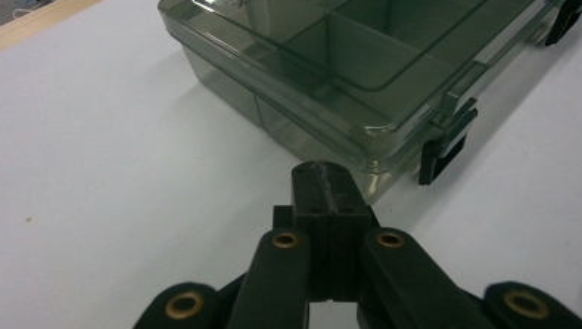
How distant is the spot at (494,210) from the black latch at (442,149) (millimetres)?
Somewhere around 37 millimetres.

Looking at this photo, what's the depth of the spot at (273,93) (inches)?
Maybe 4.8 inches.

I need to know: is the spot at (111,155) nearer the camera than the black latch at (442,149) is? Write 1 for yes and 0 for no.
0

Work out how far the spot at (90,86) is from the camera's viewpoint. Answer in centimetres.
Somewhere near 20.1 centimetres.

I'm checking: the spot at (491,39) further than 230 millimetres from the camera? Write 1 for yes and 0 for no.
0

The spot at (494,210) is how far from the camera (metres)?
0.127 metres, roughly.

